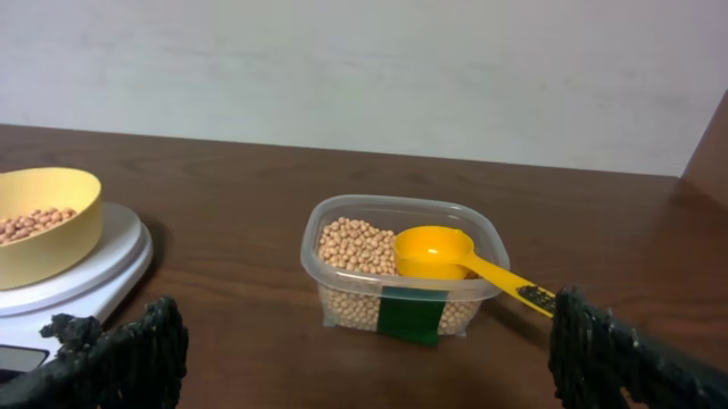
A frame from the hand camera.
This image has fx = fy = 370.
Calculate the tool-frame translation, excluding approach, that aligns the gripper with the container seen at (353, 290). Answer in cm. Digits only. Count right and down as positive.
-0.6, 9.1
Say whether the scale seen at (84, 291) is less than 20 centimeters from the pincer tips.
No
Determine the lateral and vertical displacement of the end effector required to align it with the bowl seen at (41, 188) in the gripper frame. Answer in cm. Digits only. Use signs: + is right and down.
-28.4, 5.1
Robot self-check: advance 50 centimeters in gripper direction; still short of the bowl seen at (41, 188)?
No
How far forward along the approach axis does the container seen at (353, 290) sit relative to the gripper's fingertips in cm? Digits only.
13.7
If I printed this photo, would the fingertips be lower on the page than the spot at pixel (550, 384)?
No
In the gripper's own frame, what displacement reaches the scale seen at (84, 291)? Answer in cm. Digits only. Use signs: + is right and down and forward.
-21.6, 11.0, 15.7
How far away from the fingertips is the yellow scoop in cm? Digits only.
21.1
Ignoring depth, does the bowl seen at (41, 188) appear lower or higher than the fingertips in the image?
Higher
